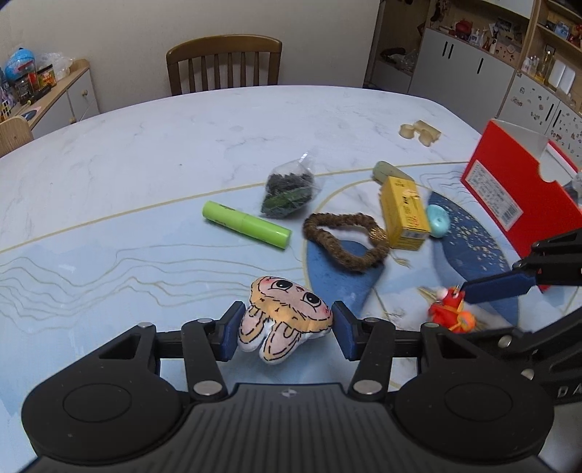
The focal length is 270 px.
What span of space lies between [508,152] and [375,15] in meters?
1.201

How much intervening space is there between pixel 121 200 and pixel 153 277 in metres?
0.114

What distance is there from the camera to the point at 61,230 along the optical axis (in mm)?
219

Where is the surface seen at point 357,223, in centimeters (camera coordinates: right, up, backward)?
(6.3, 1.7, -24.2)

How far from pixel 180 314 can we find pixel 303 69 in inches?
48.90

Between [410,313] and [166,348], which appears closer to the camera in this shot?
[166,348]

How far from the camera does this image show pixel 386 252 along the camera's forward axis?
222mm

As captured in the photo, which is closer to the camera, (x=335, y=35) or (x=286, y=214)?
(x=286, y=214)

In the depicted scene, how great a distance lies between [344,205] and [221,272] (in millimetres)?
141

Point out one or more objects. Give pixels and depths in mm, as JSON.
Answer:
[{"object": "bunny-face plush", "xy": [286, 320], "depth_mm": 127}, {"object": "table", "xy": [146, 153], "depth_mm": 308}]

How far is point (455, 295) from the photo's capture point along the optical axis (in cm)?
15.6

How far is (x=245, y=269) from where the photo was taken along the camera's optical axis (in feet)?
0.704

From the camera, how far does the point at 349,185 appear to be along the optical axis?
0.294 m

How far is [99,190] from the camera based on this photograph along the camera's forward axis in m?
0.260

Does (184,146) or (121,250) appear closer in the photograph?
(121,250)

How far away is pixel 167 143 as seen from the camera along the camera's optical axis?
32.3 centimetres

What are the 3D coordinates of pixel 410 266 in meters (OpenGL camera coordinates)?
(0.111, -0.022, -0.230)

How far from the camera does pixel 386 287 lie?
0.705ft
